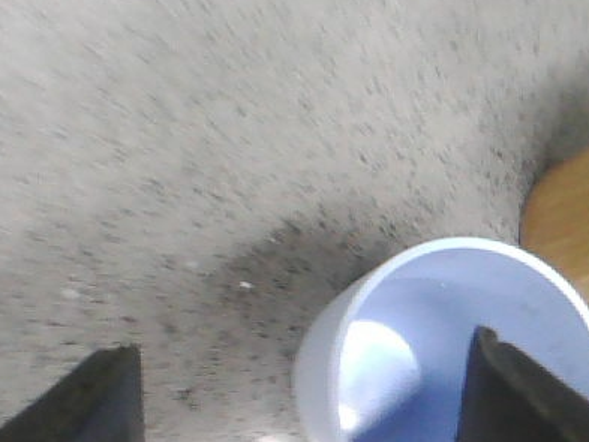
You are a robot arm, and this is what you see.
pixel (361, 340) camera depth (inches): 11
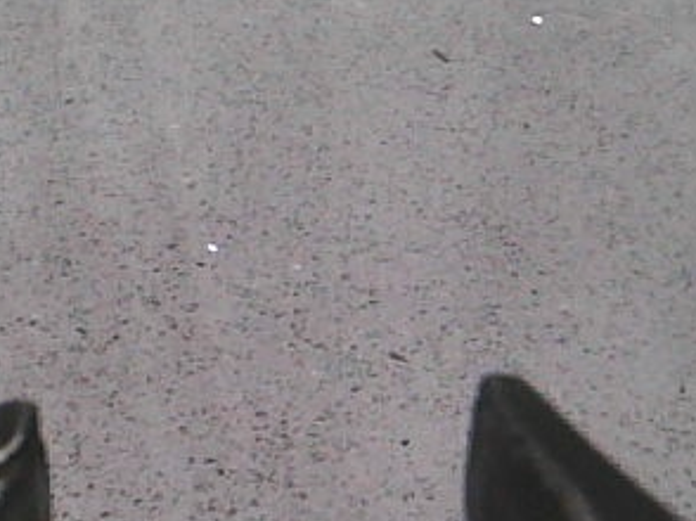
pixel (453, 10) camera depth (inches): 21
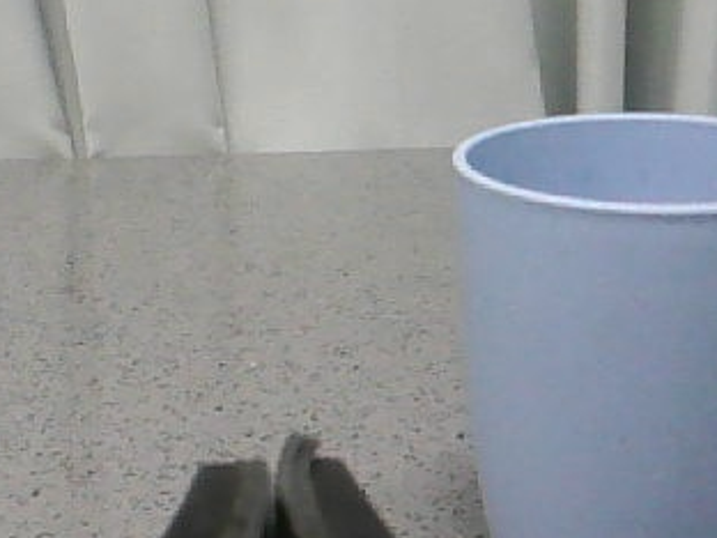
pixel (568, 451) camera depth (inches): 9
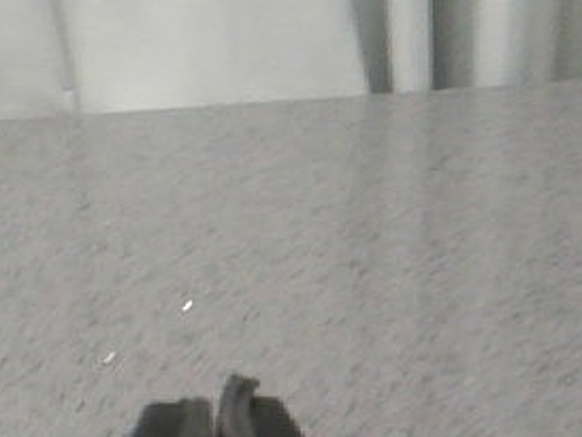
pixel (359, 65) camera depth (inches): 28
